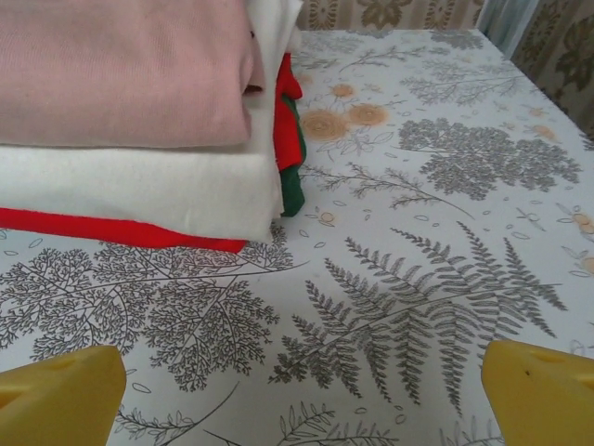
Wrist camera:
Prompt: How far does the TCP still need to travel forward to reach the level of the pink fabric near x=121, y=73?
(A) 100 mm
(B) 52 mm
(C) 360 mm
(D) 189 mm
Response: (B) 52 mm

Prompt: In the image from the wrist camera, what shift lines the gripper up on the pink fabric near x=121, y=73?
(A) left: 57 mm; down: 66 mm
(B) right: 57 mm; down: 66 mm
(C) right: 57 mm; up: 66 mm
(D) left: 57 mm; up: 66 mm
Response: (D) left: 57 mm; up: 66 mm

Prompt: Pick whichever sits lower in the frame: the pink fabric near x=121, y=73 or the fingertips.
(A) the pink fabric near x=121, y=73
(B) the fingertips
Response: (B) the fingertips

